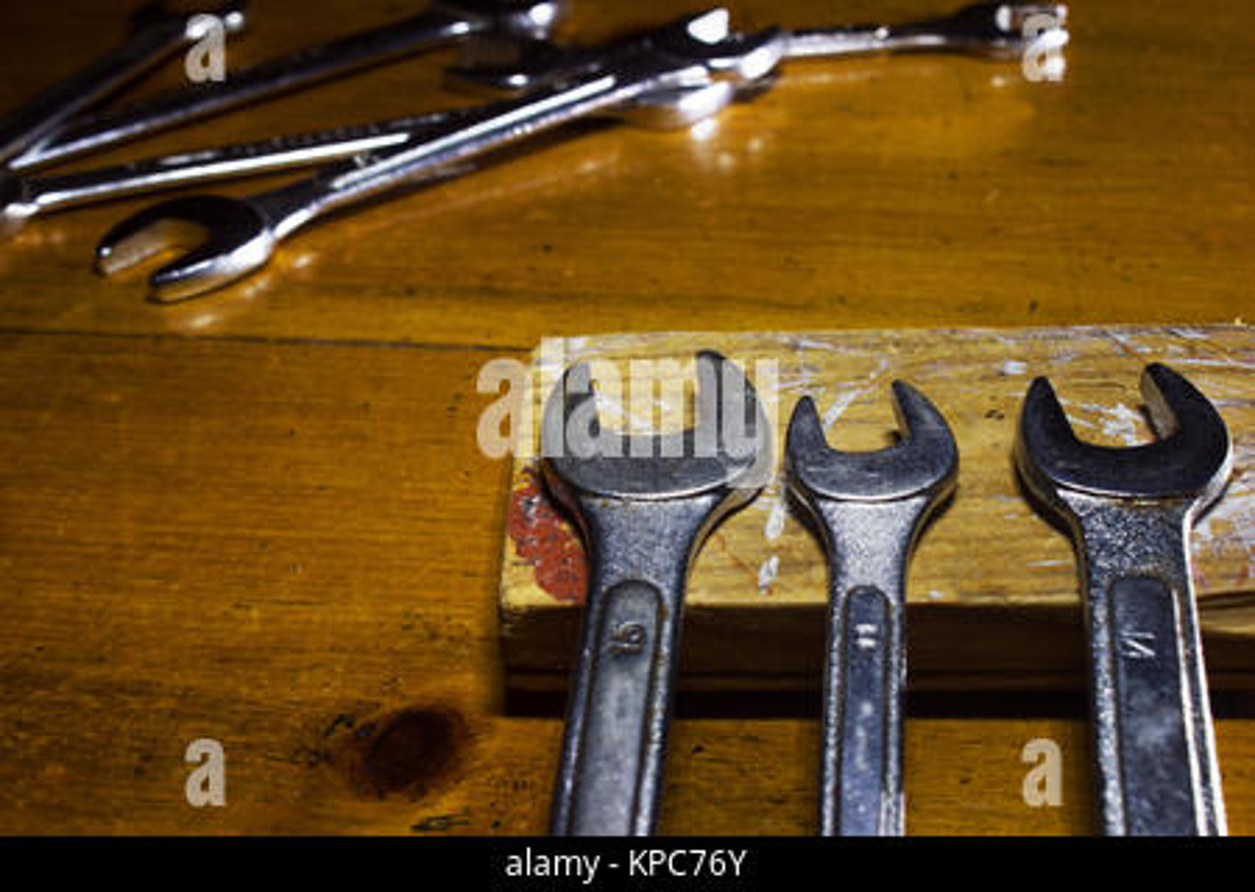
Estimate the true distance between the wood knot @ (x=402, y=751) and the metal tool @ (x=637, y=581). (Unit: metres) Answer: Straight line: 0.055 metres.
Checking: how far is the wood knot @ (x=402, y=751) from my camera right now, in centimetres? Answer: 36.0 centimetres, roughly.
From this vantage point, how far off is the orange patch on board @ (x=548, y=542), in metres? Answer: About 0.362 metres from the camera.
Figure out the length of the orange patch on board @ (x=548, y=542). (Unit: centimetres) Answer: Around 2.6 centimetres, longest side.
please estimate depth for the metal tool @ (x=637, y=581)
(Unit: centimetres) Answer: 34.6 centimetres, roughly.
